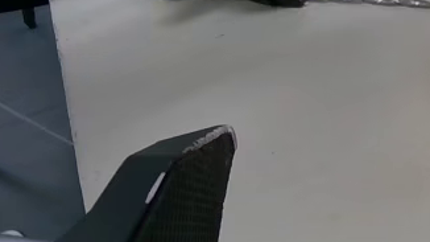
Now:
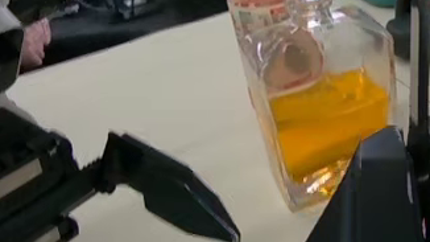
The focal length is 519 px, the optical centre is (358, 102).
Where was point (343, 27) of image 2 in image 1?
out of view
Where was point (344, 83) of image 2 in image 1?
out of view
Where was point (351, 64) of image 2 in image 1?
out of view
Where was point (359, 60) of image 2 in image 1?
out of view
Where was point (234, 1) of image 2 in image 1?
out of view
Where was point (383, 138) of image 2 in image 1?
on the gripper
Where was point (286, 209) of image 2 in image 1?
out of view
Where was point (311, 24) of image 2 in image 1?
out of view
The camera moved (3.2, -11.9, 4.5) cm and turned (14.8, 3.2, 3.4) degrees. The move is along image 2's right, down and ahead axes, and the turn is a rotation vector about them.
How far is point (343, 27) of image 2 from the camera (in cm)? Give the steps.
Same point in image 1: out of view, so can't triangulate
Estimated depth ≈ 31.4 cm
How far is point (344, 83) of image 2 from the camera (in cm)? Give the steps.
Same point in image 1: out of view, so can't triangulate
Estimated depth ≈ 32.4 cm
